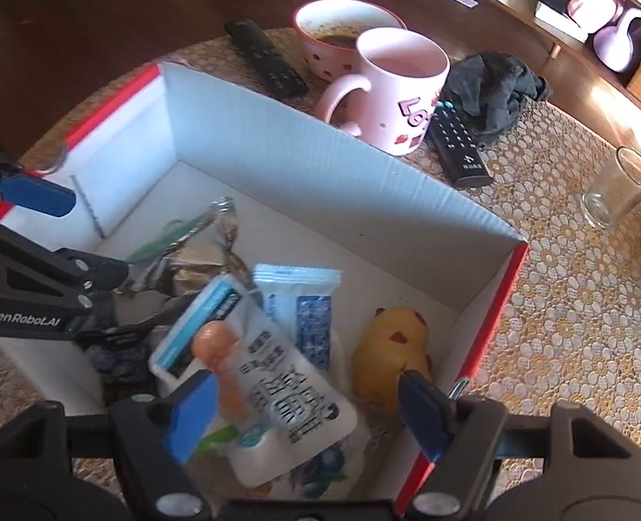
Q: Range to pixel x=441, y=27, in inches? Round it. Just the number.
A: 57
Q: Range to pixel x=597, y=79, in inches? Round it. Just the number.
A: 58
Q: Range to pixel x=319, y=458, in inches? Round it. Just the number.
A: 8
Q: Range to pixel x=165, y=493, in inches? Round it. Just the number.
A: 2
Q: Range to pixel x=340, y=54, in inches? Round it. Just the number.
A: 15
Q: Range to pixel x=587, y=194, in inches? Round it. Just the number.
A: 15
